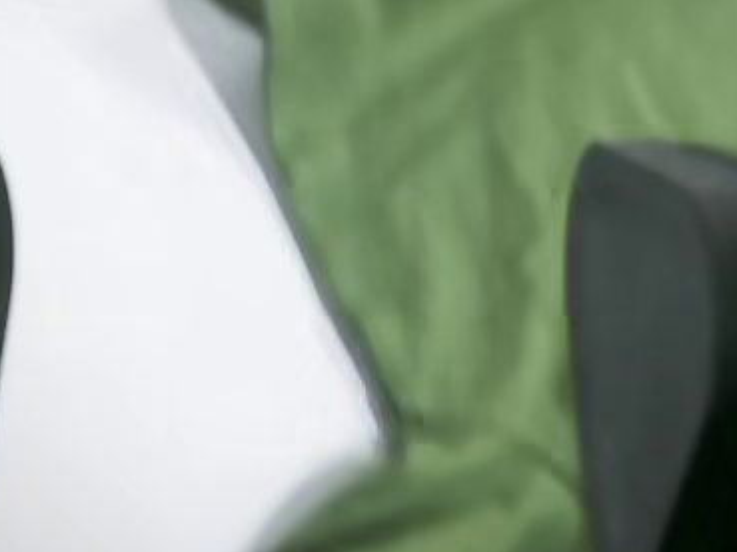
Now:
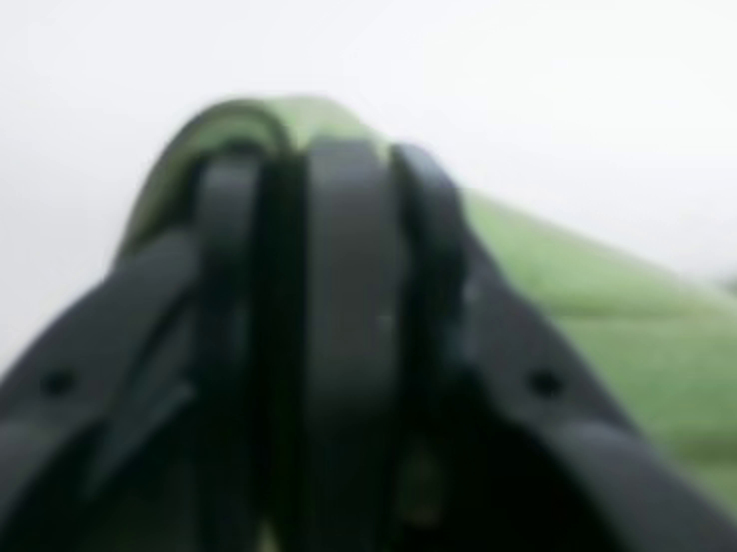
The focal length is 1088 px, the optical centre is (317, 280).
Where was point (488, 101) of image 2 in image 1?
out of view
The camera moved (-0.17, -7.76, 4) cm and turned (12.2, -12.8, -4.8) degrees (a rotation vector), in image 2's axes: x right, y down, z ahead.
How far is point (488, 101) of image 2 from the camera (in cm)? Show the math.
Match in image 1: out of view, so can't triangulate
Depth by eye ≈ 41.5 cm
